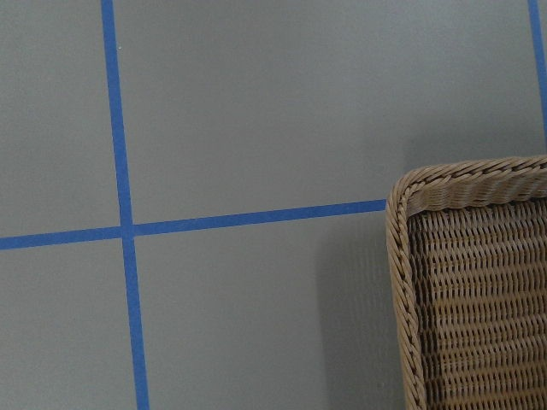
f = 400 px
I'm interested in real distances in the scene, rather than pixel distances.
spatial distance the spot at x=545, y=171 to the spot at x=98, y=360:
40 cm
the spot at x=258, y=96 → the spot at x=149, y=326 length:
23 cm
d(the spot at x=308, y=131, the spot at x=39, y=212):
25 cm
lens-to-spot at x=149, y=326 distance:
35 cm
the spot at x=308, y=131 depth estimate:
37 cm
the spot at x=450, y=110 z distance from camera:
38 cm
